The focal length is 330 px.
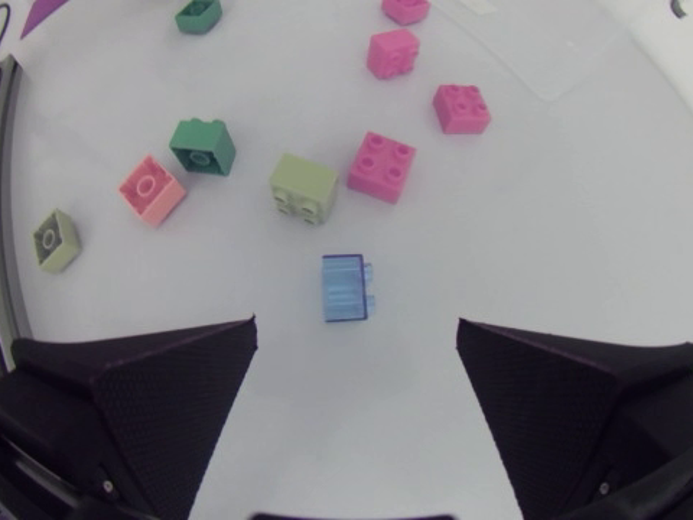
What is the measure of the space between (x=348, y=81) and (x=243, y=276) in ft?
0.513

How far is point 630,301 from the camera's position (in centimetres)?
18.9

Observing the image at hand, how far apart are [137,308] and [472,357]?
0.605 ft

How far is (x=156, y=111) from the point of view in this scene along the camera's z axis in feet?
0.667

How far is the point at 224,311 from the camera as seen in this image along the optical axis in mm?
175

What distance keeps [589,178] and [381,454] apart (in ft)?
0.848

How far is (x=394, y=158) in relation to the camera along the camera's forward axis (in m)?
0.181

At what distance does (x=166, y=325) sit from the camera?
0.171m

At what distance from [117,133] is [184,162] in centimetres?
8.6

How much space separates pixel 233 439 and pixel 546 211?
250 mm

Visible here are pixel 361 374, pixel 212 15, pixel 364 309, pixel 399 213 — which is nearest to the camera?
pixel 364 309

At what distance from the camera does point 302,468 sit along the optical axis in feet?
0.513

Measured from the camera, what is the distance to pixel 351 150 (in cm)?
20.2

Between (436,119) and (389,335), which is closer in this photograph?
(389,335)

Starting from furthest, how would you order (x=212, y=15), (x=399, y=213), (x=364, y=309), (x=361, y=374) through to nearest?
(x=212, y=15), (x=399, y=213), (x=361, y=374), (x=364, y=309)

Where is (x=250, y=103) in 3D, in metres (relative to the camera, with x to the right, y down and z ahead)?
(-0.069, -0.110, 0.207)

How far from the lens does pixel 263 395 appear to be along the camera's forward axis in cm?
16.6

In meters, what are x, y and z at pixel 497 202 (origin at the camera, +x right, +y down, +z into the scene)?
(0.100, -0.037, 0.200)

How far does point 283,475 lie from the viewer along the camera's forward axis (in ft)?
0.507

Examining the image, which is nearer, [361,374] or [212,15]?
[361,374]

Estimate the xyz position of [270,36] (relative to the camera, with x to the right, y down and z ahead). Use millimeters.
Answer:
(-66, -187, 225)

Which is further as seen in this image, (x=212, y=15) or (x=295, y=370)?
(x=212, y=15)

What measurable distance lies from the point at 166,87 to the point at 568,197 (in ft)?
1.075
